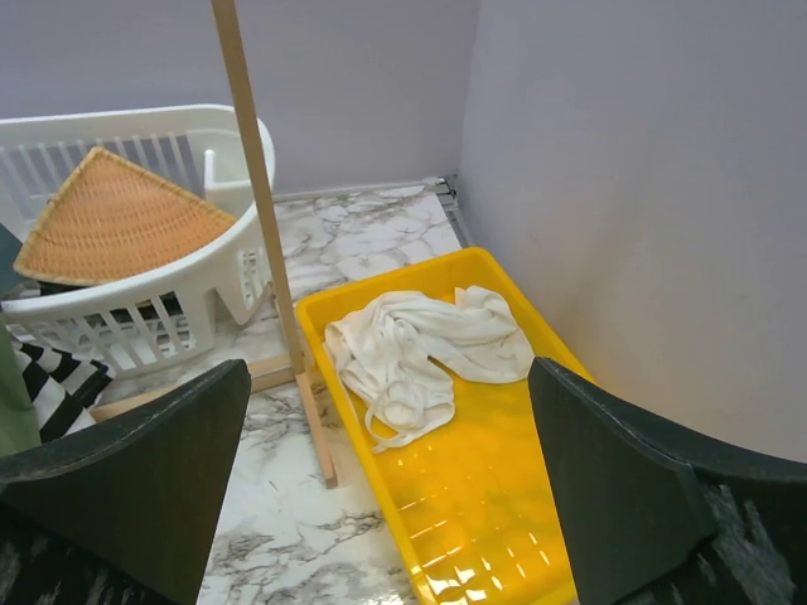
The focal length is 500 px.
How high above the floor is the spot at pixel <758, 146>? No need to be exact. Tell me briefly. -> Its height is 32 cm.
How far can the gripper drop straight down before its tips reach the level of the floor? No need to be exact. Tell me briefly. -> I'd estimate 35 cm.
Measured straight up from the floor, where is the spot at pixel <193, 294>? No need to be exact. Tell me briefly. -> It's 11 cm up.
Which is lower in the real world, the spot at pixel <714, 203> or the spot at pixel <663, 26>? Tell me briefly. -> It's the spot at pixel <714, 203>.
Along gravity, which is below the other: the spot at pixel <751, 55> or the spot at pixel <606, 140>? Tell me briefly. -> The spot at pixel <606, 140> is lower.
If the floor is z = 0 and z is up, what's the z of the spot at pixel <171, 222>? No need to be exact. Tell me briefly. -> Its height is 7 cm.
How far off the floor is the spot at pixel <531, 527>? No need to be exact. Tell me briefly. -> Its height is 0 cm.
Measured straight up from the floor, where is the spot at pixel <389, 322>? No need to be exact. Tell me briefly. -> Its height is 4 cm.
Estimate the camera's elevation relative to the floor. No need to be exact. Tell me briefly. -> The camera is at 48 cm.
